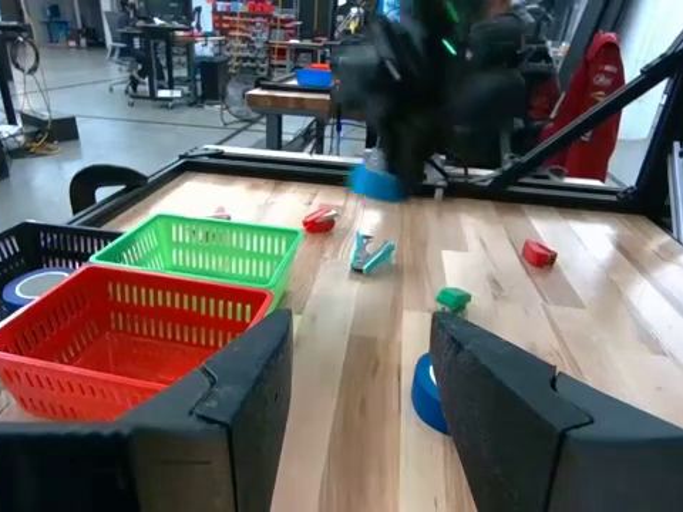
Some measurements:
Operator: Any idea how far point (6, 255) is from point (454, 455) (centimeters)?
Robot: Approx. 41.4 centimeters.
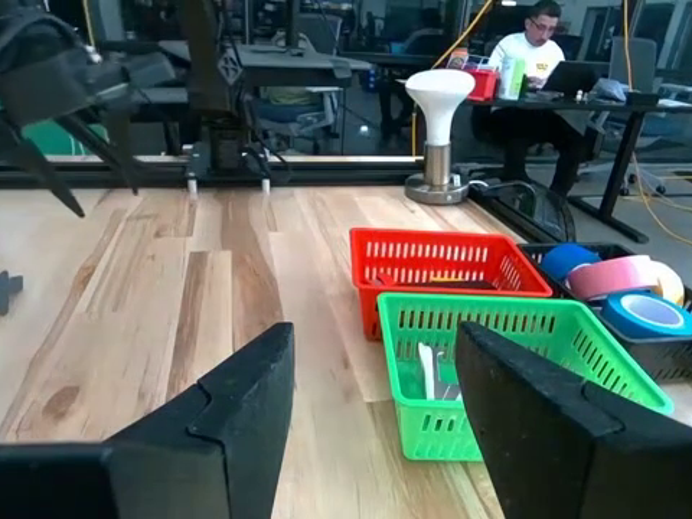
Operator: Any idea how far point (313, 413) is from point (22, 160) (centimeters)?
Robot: Approx. 28.0 centimeters.
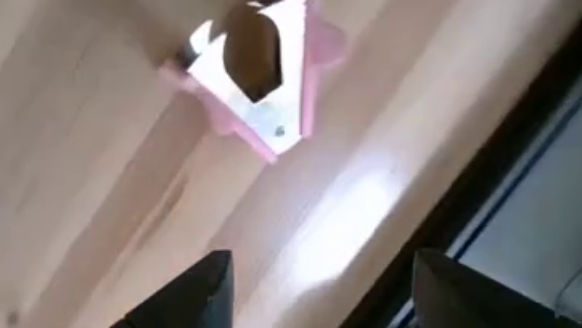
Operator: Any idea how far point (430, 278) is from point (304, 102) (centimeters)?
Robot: Approx. 8.7 centimeters.
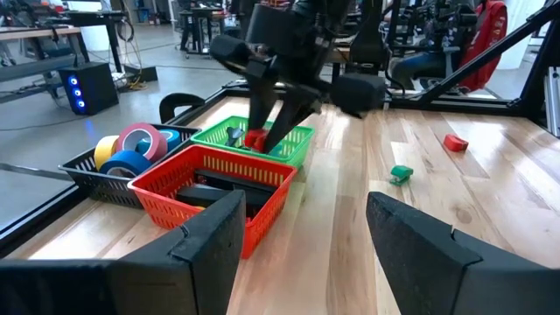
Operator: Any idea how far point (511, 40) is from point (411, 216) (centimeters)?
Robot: Approx. 70.6 centimeters.
